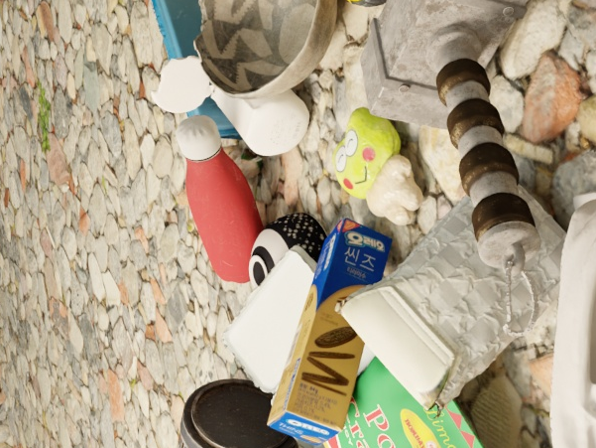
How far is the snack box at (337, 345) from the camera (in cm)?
85.2
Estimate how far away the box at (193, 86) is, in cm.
99.1
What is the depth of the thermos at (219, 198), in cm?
102.9
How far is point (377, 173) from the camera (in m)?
0.85
